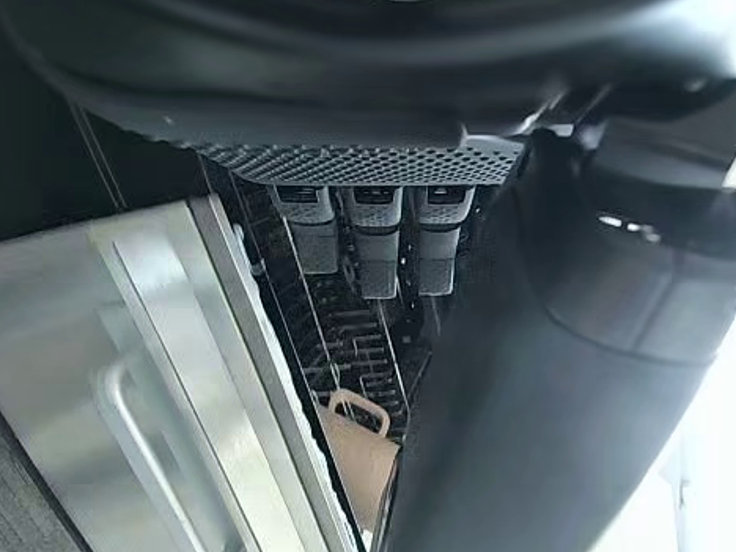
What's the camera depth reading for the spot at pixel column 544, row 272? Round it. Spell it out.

six centimetres

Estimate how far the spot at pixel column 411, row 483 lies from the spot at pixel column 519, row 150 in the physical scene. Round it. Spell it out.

six centimetres

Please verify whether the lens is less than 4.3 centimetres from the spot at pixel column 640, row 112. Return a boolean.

false

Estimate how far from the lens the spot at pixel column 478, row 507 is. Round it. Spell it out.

eight centimetres

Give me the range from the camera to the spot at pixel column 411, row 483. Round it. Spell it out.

nine centimetres

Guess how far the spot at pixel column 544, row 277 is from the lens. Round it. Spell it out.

six centimetres

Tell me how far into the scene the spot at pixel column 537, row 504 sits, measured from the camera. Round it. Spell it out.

eight centimetres

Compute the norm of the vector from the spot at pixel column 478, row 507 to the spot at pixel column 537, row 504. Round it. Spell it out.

one centimetre

